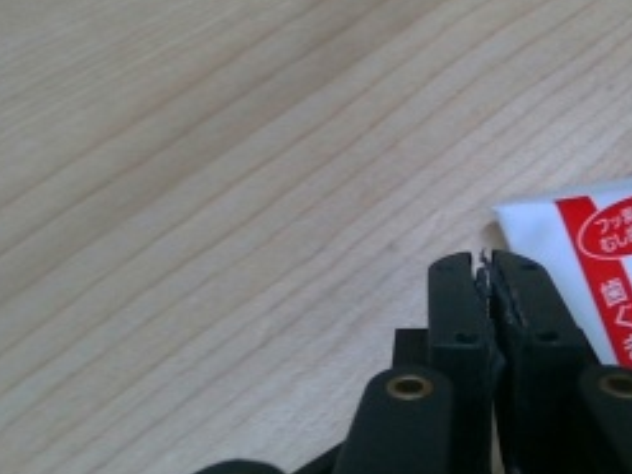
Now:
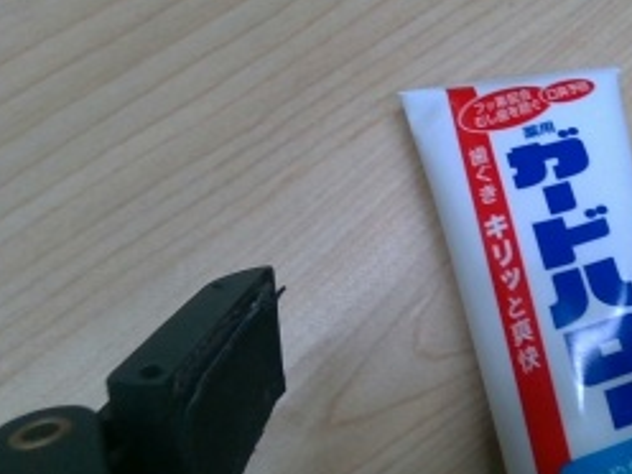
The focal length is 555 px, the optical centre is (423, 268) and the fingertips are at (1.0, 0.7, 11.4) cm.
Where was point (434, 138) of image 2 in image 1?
[549, 266]
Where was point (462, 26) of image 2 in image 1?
[555, 117]
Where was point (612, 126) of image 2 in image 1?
out of view
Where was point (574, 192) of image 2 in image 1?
out of view
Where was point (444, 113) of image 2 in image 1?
[558, 233]
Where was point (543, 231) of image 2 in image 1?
out of view
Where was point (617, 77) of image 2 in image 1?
out of view
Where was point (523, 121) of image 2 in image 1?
out of view
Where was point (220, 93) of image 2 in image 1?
[272, 215]
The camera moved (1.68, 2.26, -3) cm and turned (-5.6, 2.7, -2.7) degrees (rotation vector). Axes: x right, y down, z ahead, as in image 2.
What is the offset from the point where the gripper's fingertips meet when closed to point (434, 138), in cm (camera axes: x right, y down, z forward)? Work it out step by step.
In image 1: (549, 266)
Lens distortion: small
Corrected for the turn = (549, 266) rotated by (5.6, -2.7, 2.7) degrees = (524, 217)
Disparity in x = 524 − 434 = 90 px
Pixels from centre = 524 − 423 = 101 px
Depth = (focal length × move right − pixels from centre × move ahead) / disparity = (555 × 1.68 − 101 × (-3)) / 90 = (932.4 − (-303)) / 90 = 1235.4 / 90 = 13.7 cm
Right of the camera = (x − centre x) × depth / focal length = (434 − 423) × 13.7 / 555 = 0.3 cm
Down from the camera = (y − centre y) × depth / focal length = (138 − 268) × 13.7 / 555 = -3.2 cm
From the fingertips = (right, down, depth) − fingertips = (0.3, -3.2, 13.7) − (1.0, 0.7, 11.4) = (-0.7, -3.9, 2.3) cm
Between the fingers? no
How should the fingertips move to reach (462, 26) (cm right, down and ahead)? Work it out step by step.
In image 1: (555, 117)
Lens distortion: small
Corrected for the turn = (555, 117) rotated by (5.6, -2.7, 2.7) degrees = (540, 65)
Disparity in x = 540 − 462 = 78 px
Pixels from centre = 540 − 423 = 117 px
Depth = (focal length × move right − pixels from centre × move ahead) / disparity = (555 × 1.68 − 117 × (-3)) / 78 = (932.4 − (-351)) / 78 = 1283.4 / 78 = 16.5 cm
Right of the camera = (x − centre x) × depth / focal length = (462 − 423) × 16.5 / 555 = 1.2 cm
Down from the camera = (y − centre y) × depth / focal length = (26 − 268) × 16.5 / 555 = -7.2 cm
From the fingertips = (right, down, depth) − fingertips = (1.2, -7.2, 16.5) − (1.0, 0.7, 11.4) = (0.2, -7.9, 5.1) cm
Between the fingers? no
